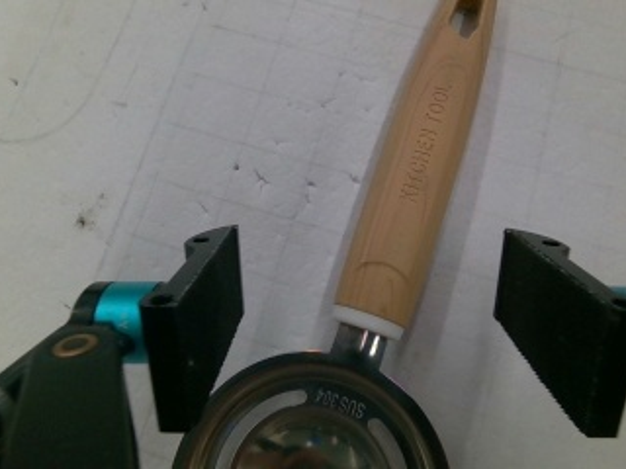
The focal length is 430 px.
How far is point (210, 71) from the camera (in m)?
0.146
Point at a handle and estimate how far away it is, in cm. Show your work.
Position in the image: (413, 180)
Edge pixels: (383, 149), (455, 173)
Span in the image = √((455 − 383)² + (173 − 149)²) = 76 px
Real span ≈ 2.2 cm
Distance = focal length × real span ÷ span in the image = 430 × 2.2 ÷ 76 = 12.4 cm
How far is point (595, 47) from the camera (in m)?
0.146
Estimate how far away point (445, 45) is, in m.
0.129
